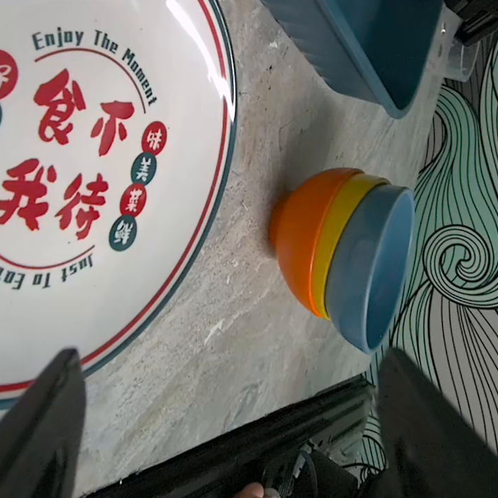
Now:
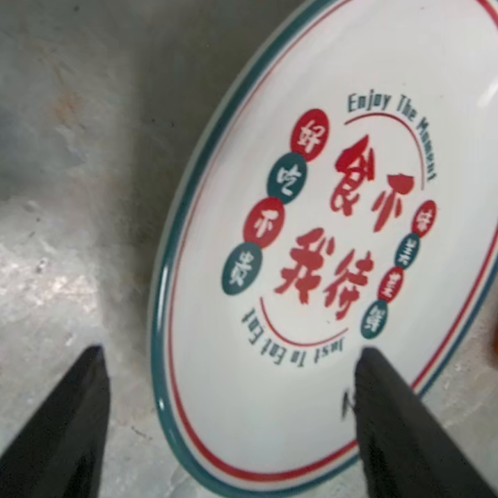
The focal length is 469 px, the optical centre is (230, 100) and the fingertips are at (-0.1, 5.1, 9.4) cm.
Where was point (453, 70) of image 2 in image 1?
[144, 5]
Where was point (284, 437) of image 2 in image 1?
[44, 350]
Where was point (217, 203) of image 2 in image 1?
out of view
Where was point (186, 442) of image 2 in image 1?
out of view
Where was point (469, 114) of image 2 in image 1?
[171, 42]
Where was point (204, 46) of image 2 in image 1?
out of view
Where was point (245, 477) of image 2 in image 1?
[9, 389]
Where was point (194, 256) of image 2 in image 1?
out of view
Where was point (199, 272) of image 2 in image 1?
out of view
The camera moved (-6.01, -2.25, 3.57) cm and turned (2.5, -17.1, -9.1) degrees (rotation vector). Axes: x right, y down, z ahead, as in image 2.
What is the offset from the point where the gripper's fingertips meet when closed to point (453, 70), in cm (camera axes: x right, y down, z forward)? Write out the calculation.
Match in image 1: (144, 5)
Lens distortion: small
Without the rotation = (144, 5) rotated by (-2.5, 17.1, 9.1) degrees = (299, 25)
Parallax in x = 299 - 453 = -154 px
Pixels from centre = 299 - 230 = 69 px
Depth = (focal length · move right - pixels from centre · move ahead) / parallax = (469 · (-6.01) - 69 · 3.57) / (-154) = (-2818.69 - 246.33) / (-154) = -3065.02 / (-154) = 19.9 cm
Right of the camera = (x - centre x) · depth / focal length = (453 - 230) · 19.9 / 469 = 9.5 cm
Down from the camera = (y - centre y) · depth / focal length = (70 - 100) · 19.9 / 469 = -1.3 cm
From the fingertips = (right, down, depth) - fingertips = (9.5, -1.3, 19.9) - (-0.1, 5.1, 9.4) = (9.6, -6.4, 10.5) cm
Between the fingers? no
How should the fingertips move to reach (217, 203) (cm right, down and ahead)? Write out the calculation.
Match in image 1: out of view, so can't triangulate
Estimated depth ≈ 14.4 cm
Right of the camera ≈ -0.4 cm
Down from the camera ≈ 2.9 cm
From the fingertips = (right, down, depth) - fingertips = (-0.4, 2.9, 14.4) - (-0.1, 5.1, 9.4) = (-0.3, -2.2, 5.0) cm
Between the fingers? no
